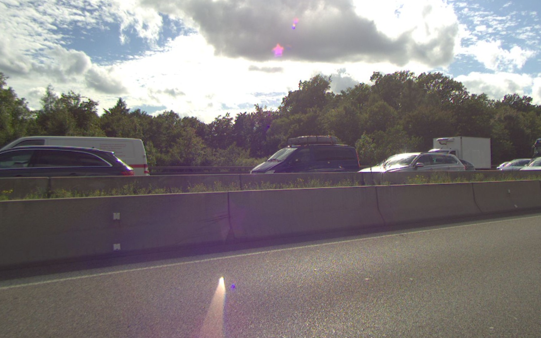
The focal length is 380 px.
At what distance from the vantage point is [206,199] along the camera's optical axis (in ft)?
20.6

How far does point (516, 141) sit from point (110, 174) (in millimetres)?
73435

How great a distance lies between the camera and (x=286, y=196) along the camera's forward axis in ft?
23.3

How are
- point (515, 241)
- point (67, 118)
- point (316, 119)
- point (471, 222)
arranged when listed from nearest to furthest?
point (515, 241)
point (471, 222)
point (67, 118)
point (316, 119)

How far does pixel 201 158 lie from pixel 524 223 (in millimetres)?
30193

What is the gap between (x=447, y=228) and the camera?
7648mm

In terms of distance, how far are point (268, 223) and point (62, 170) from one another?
14.2ft

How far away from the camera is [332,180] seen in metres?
8.29

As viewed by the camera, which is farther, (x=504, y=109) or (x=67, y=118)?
(x=504, y=109)

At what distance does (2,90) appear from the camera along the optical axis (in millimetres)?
28788

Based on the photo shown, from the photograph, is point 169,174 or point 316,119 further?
point 316,119

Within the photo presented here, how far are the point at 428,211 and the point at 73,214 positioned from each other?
7.36 m

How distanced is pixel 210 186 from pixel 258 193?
0.89 meters

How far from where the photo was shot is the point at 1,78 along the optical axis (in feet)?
103

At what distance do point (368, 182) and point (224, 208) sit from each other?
3.51m

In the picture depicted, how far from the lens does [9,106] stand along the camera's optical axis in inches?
1181

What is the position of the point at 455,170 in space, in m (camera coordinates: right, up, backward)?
(5.76, -0.03, -12.03)

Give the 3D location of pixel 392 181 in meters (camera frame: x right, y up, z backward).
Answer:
(3.21, -0.30, -10.20)

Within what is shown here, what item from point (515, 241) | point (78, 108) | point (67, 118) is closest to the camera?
point (515, 241)

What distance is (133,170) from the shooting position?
8525mm

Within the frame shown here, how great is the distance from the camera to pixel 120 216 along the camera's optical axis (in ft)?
18.3

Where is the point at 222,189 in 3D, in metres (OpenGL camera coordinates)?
(-0.82, -0.33, -6.43)

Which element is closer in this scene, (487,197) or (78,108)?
(487,197)
